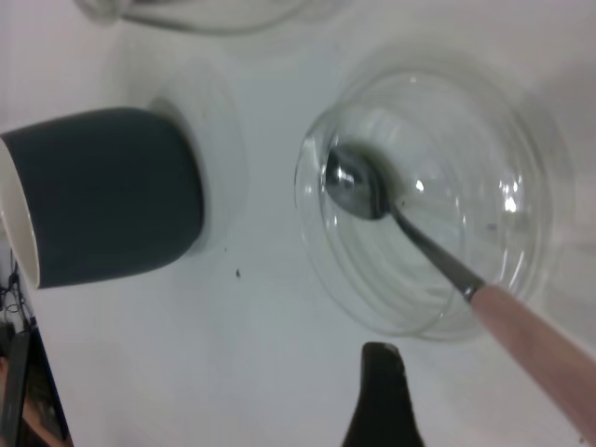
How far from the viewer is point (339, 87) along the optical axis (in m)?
0.21

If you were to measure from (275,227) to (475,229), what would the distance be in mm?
113

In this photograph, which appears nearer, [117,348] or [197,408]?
[197,408]

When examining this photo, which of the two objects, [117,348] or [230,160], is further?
[117,348]

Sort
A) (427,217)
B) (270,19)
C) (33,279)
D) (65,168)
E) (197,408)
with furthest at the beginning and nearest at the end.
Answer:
(197,408) → (33,279) → (65,168) → (270,19) → (427,217)

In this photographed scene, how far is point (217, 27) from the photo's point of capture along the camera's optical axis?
0.27 meters

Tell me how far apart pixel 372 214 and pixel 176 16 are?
16.5cm

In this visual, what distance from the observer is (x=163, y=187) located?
0.30 m

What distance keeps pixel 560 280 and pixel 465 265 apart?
0.102ft

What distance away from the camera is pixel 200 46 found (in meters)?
0.28

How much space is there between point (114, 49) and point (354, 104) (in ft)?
0.76

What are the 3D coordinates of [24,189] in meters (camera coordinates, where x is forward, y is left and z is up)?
(0.262, 0.123, 0.018)

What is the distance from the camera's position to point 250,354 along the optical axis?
1.053 ft

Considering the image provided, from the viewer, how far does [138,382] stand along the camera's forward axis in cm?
51.1

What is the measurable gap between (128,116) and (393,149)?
0.556 feet

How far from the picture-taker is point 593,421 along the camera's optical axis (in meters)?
0.11

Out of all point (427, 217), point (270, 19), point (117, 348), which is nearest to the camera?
point (427, 217)

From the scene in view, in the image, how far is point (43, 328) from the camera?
85.7cm

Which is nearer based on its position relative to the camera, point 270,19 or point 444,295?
point 444,295

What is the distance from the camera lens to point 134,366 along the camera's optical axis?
51.1cm

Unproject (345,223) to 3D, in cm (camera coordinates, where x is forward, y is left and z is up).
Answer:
(22.7, -2.1, 0.2)

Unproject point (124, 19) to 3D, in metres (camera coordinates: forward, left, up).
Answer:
(0.351, 0.104, 0.129)

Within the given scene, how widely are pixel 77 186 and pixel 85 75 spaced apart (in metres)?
0.20
